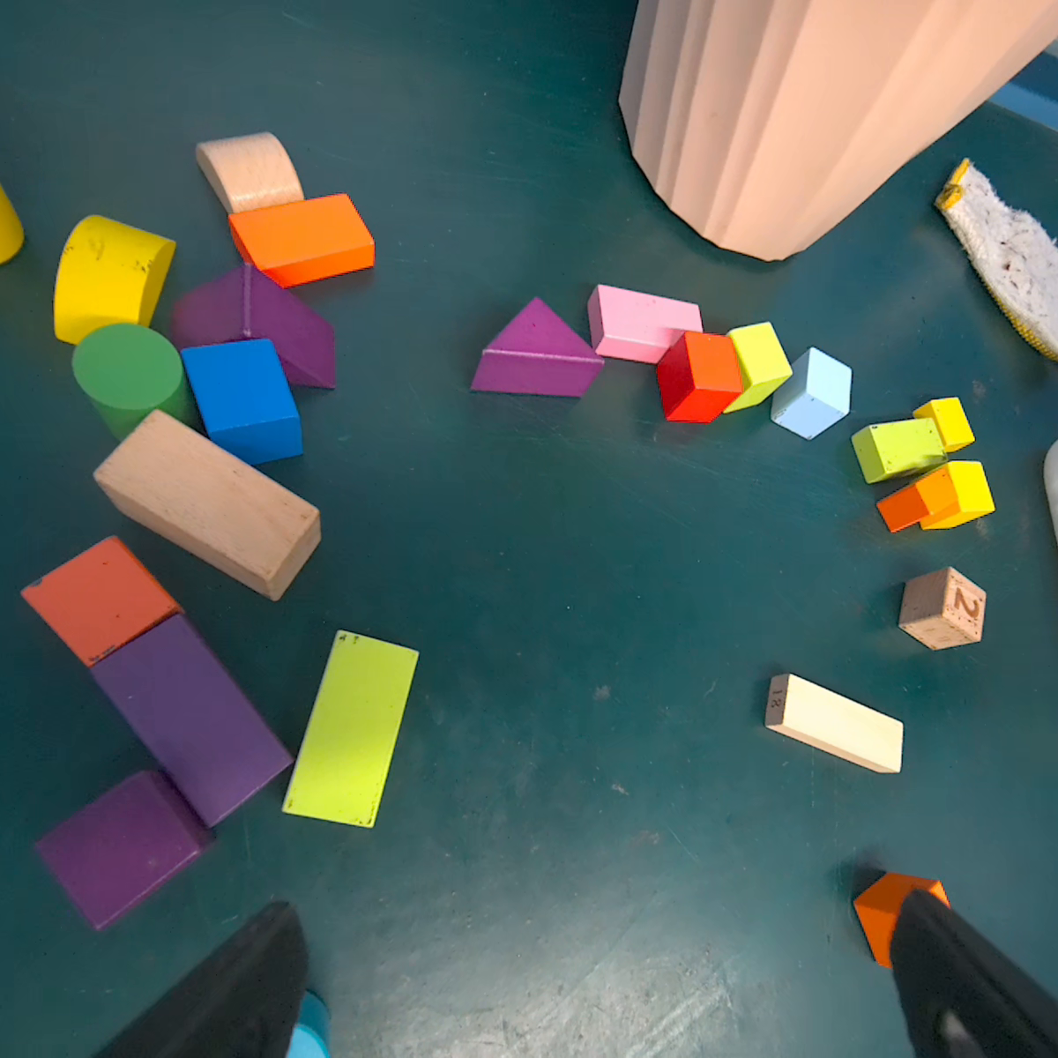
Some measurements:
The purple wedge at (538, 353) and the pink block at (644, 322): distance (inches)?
2.8 inches

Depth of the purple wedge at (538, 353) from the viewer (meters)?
0.258 meters

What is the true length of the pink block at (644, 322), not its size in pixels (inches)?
1.9 inches

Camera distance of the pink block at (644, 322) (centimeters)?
30.0 centimeters

